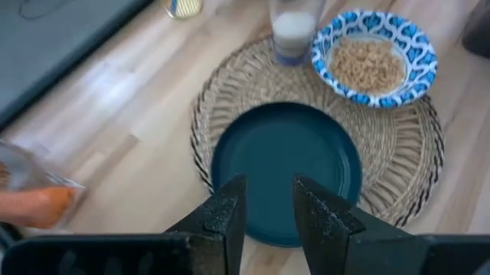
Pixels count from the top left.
The plate at (283,141) sideways from the fingers: how far? [metres] Format: JSON Positive means right.
Answer:
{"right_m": 0.042}
distance left right from fingers to the blue-and-white bowl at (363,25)? [metres] Format: JSON Count right as positive.
Answer:
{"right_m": 0.185}
Along the direction of approach, how far does the plate at (283,141) lie ahead of the tips? [metres] Format: JSON
Answer:
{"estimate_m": 0.243}
Compute the up-down displacement of the blue-and-white bowl from the gripper's pointing axis in the gripper's frame. [metres] Format: JSON Count down as positive.
Answer:
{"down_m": -0.096}
Along the approach direction, how far must the gripper still advance to reach the blue-and-white bowl? [metres] Format: JSON
Answer:
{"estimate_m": 0.363}
